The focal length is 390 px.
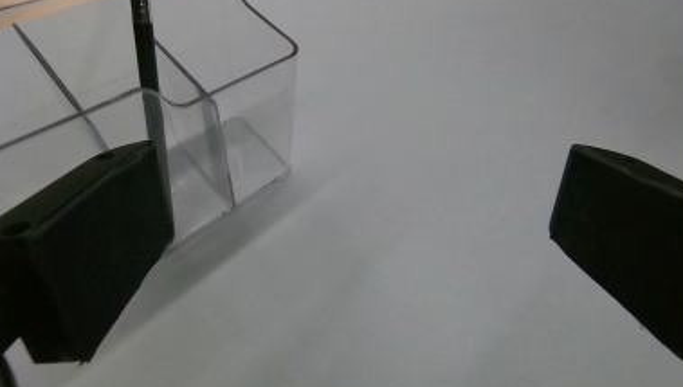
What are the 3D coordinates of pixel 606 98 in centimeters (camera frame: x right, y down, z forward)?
(21.2, -7.7, 31.2)

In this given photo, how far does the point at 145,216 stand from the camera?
0.08 metres

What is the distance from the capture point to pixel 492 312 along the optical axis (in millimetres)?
203

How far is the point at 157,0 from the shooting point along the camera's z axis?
6.58 inches

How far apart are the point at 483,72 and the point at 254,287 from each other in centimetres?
24.2

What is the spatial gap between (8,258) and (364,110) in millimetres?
236

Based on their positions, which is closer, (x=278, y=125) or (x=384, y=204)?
(x=278, y=125)

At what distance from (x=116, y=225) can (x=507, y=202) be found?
22.5 centimetres

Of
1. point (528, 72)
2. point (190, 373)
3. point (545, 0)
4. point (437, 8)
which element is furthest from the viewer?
point (545, 0)

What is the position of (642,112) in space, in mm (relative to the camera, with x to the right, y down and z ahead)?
(238, -64, 309)

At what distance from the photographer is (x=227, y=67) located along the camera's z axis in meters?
0.22

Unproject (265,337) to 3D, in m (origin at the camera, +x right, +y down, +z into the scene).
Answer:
(-0.035, 0.067, 0.182)

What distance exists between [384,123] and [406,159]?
0.03 meters

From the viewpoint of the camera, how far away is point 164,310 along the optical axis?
0.600 feet

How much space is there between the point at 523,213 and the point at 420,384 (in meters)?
0.12

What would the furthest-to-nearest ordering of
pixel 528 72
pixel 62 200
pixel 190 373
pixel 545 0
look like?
pixel 545 0 > pixel 528 72 > pixel 190 373 > pixel 62 200

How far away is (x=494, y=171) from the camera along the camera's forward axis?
10.07 inches

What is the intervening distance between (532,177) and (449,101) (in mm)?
79

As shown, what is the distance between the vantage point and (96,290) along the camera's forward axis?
0.06 meters

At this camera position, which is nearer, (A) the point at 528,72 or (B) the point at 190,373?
(B) the point at 190,373

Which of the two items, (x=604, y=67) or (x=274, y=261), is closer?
(x=274, y=261)

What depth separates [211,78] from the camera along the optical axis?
21.7cm

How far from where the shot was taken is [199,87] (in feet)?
0.49
